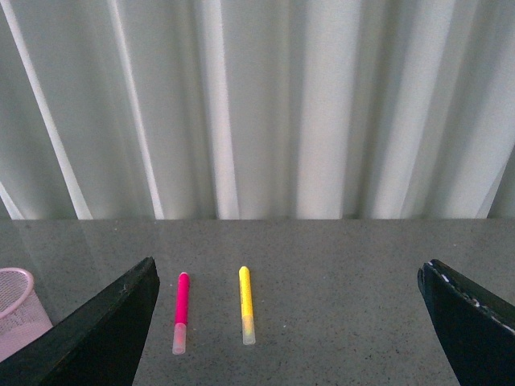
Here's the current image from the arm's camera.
- Looking at this frame, should the TCP go left to align with the pink pen at (181, 305)?
[1] No
[2] Yes
- 2
- What distance is the pink pen at (181, 305) from the camera at?
[1] 11 in
[2] 27 in
[3] 17 in
[4] 43 in
- 3
- Would the hand remain short of the cup at (17, 309) following a 3.9 in forward move along its axis?
[1] Yes
[2] No
- 1
